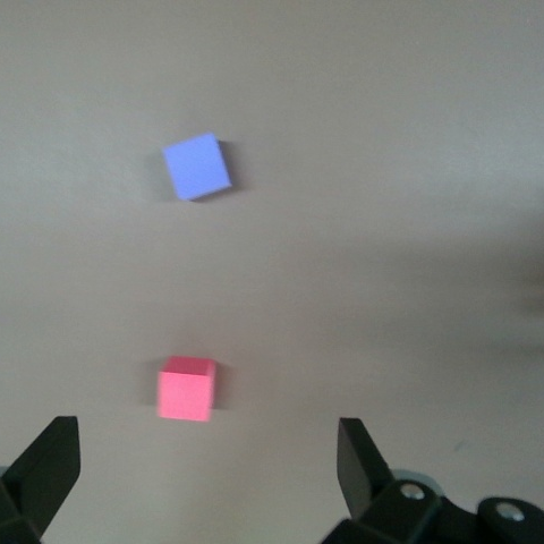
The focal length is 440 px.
How far are you from the purple-blue cube at [195, 163]? Measure from the fingertips. Measure in millimetres. Leave out the unit.
391
For alignment with the pinkish-red cube at [185, 391], is a rightward move of the end effector required?
no
What is the remaining forward travel for the fingers to reach the pinkish-red cube at [185, 391] in millimetres? Leave out the unit.
380
